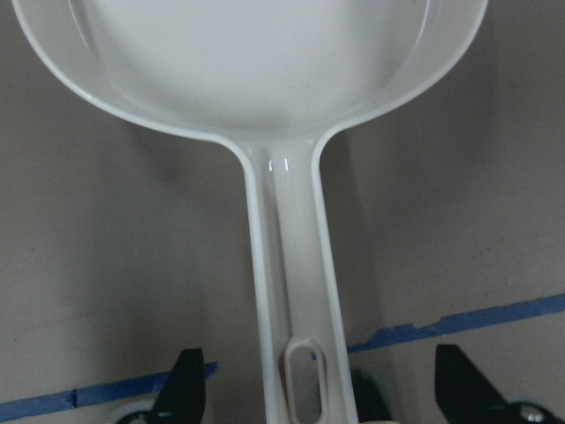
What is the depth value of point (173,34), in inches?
About 8.7in.
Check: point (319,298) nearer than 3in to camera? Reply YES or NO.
NO.
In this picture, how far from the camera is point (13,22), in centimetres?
About 21.8cm.
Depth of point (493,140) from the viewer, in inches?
About 9.2in.
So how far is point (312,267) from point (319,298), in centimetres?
About 1.1cm.
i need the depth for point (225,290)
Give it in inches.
About 8.8in.
